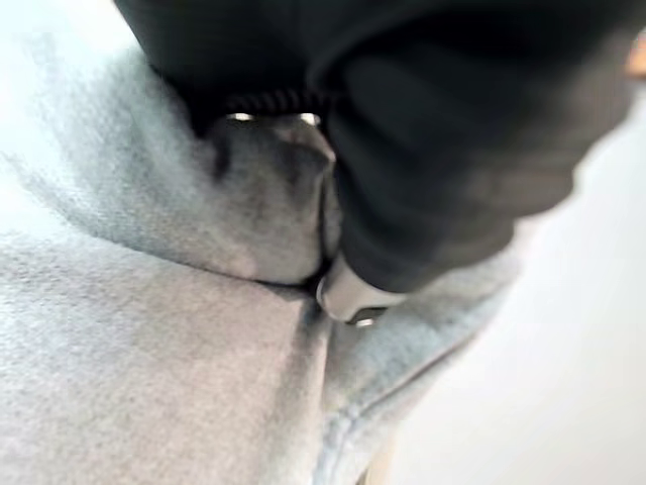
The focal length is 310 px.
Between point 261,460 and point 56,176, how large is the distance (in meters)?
0.103

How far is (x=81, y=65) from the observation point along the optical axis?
3.67 inches

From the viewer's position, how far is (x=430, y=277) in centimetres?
8.7

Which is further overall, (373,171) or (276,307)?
(276,307)

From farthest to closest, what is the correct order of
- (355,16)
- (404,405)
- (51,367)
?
(404,405) → (51,367) → (355,16)

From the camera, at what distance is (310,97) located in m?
0.081

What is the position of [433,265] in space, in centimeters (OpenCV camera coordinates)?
(2.7, 0.1, 8.1)

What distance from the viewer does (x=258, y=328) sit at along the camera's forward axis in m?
0.100

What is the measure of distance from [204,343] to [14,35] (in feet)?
0.374

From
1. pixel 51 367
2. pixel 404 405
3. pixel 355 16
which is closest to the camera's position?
pixel 355 16

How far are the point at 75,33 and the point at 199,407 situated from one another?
0.120m

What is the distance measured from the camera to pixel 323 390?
11.3cm

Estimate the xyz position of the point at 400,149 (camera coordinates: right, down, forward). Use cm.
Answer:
(1.4, -2.3, 6.3)

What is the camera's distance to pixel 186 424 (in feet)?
0.301

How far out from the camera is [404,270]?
0.085 metres

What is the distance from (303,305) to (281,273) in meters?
0.017

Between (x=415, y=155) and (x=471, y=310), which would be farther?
(x=471, y=310)

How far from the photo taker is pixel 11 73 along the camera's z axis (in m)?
0.096

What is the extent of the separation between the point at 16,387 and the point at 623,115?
0.141 m

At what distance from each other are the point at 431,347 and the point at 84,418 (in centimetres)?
10.0

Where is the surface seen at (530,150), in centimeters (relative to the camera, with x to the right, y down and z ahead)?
(3.5, -1.9, 5.5)

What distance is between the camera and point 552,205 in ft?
0.226

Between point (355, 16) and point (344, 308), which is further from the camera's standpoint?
point (344, 308)
